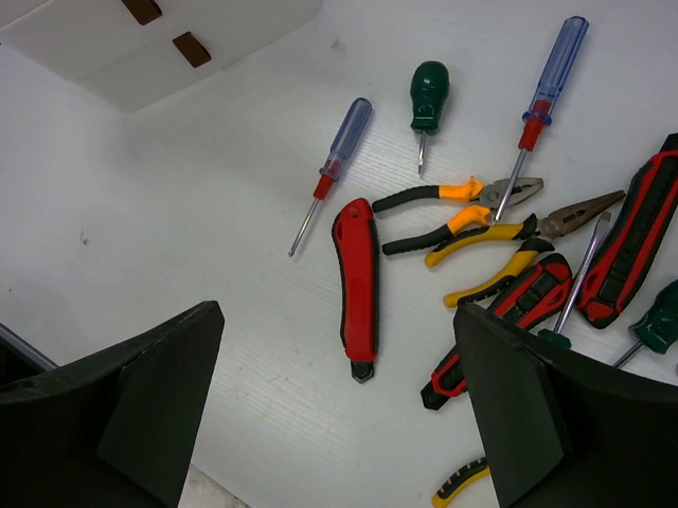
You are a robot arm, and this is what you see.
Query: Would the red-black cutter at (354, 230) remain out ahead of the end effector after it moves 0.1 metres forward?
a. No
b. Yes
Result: b
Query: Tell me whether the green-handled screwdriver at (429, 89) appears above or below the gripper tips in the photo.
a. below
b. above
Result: b
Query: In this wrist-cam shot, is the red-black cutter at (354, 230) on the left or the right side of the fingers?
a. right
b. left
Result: a
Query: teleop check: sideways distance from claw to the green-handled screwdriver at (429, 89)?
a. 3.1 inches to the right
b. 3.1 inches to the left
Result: a
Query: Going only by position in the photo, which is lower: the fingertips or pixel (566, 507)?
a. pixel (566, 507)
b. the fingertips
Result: a
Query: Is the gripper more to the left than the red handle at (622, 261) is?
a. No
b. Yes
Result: b
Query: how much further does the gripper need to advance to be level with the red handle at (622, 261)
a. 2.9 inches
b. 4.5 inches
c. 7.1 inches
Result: b
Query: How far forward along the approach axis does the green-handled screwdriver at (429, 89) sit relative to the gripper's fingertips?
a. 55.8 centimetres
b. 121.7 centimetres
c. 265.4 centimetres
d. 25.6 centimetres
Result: d
